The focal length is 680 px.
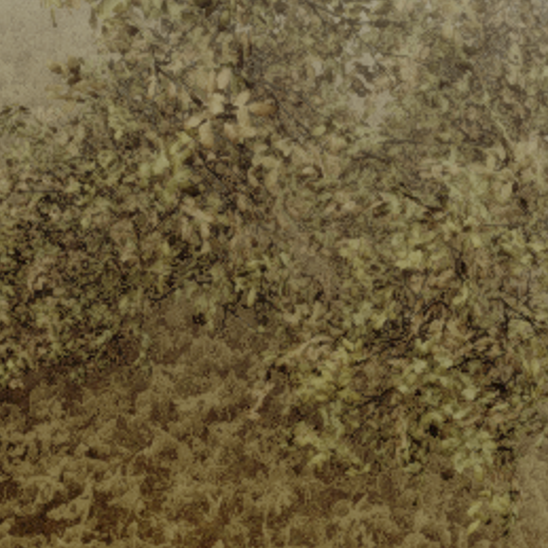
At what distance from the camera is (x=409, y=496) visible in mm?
8341

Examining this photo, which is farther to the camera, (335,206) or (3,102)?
(3,102)

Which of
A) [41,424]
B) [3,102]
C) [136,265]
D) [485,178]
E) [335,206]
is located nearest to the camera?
[485,178]

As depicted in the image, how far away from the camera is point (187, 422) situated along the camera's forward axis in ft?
28.5

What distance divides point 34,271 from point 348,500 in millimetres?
4571

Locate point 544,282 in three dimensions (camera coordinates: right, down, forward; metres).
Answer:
(2.18, 0.06, 5.17)

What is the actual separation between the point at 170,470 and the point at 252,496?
1.06m

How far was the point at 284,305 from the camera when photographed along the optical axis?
25.1 feet

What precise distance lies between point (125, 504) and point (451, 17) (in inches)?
247

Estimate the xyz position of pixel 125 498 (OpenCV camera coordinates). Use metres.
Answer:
(-1.59, 2.49, 7.94)

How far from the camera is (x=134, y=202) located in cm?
686

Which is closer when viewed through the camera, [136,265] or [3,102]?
[136,265]

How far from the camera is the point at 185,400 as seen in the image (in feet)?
28.3

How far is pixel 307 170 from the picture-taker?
226 inches

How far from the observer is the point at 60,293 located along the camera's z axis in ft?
24.7

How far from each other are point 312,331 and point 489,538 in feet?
12.7

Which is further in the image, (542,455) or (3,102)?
(3,102)

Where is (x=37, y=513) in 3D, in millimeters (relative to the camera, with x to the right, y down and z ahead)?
(-2560, 2640, 8043)

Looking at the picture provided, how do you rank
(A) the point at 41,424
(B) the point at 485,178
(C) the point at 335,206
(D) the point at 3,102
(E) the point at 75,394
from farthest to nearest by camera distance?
(D) the point at 3,102
(E) the point at 75,394
(A) the point at 41,424
(C) the point at 335,206
(B) the point at 485,178

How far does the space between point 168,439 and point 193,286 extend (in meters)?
2.01

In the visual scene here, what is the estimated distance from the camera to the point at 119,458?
339 inches

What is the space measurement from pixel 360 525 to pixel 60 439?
362cm

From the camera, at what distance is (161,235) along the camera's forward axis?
7.28m
